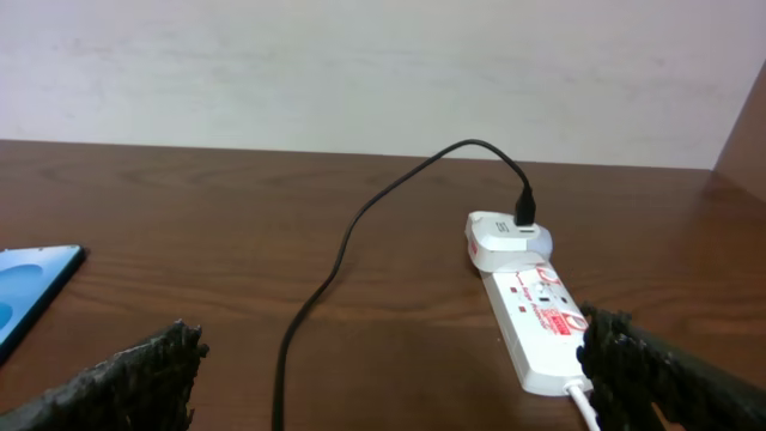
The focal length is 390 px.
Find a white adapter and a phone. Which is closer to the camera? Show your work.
White adapter: pixel (543, 325), depth ≈ 29.1 cm
Phone: pixel (38, 269), depth ≈ 34.4 cm
Compare the depths: 29.1 < 34.4
Closer to the camera: white adapter
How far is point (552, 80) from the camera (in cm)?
56.4
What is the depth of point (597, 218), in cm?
48.1
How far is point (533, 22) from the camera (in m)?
0.53
